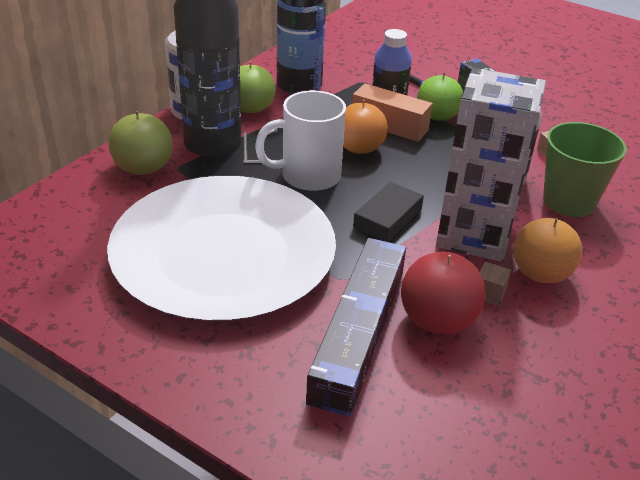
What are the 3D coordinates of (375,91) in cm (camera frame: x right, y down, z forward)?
(7.6, -20.4, 109.9)

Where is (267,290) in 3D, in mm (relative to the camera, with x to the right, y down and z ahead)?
(-54, 52, 830)

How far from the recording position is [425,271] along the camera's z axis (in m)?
0.768

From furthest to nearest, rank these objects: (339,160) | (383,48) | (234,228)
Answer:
(383,48) → (339,160) → (234,228)

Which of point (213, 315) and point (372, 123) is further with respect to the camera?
point (372, 123)

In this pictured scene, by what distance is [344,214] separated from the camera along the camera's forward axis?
0.949m

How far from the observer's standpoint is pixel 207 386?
738mm

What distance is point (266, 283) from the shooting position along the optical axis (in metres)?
0.844

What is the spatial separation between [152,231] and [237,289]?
13.3 cm

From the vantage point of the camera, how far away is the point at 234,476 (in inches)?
26.55

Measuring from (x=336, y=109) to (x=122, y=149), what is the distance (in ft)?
0.857

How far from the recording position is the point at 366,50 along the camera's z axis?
1292 millimetres

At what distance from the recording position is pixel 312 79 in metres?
1.152

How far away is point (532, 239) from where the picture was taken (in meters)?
0.837

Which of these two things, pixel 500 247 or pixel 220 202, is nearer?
pixel 500 247

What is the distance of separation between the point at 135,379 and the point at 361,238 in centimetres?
30.9

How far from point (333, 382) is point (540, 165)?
502 mm
